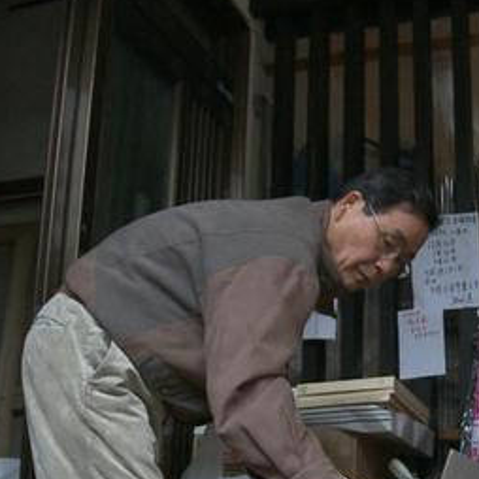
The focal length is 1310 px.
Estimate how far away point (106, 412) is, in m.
2.494
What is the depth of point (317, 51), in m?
3.888
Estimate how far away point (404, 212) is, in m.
2.766
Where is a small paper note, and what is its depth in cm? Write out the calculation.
Position in the image: (449, 266)
Edges: (438, 310), (462, 214)
Span in pixels = √((462 − 438)² + (310 − 214)²) = 99 px
True span ≈ 27.4 cm
Depth = focal length × true span ÷ span in pixels = 1310 × 27.4 ÷ 99 = 362.6 cm
